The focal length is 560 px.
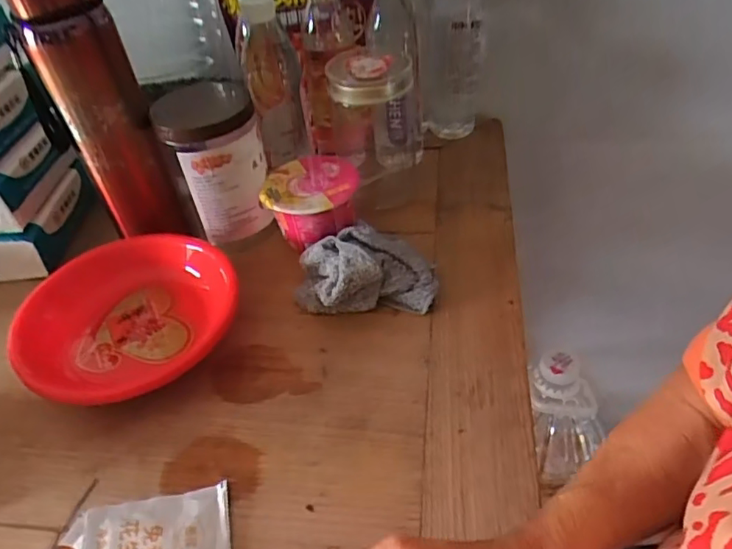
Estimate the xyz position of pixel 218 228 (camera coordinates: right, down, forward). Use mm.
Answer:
(-153, -48, 584)

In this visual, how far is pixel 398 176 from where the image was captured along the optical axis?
650 mm

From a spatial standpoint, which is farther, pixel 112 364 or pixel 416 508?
pixel 112 364

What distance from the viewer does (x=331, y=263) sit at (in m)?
0.525

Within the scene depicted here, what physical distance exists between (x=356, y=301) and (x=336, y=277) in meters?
0.028

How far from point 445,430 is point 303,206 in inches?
9.75

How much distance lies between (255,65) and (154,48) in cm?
28.0

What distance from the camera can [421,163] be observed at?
693mm

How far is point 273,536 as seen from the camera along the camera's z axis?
0.386m

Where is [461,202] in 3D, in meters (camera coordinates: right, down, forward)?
(0.108, -0.081, 0.634)

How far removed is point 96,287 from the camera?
0.521 metres

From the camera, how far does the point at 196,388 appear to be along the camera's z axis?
48.2 cm

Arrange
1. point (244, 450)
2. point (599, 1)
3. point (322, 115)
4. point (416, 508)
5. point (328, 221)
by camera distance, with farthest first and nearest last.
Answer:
point (599, 1) > point (322, 115) > point (328, 221) > point (244, 450) > point (416, 508)

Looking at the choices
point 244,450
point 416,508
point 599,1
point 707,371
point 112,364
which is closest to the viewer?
point 707,371

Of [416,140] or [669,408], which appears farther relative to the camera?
[416,140]

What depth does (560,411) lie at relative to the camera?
2.805 feet

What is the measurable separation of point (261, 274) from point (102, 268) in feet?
0.488

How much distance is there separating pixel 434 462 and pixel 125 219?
0.391 meters

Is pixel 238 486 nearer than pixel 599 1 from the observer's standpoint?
Yes

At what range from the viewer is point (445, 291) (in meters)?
0.524

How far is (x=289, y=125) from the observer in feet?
2.153

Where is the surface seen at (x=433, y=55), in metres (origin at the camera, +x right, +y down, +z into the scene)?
(0.081, -0.262, 0.672)

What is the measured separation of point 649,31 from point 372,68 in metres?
0.636
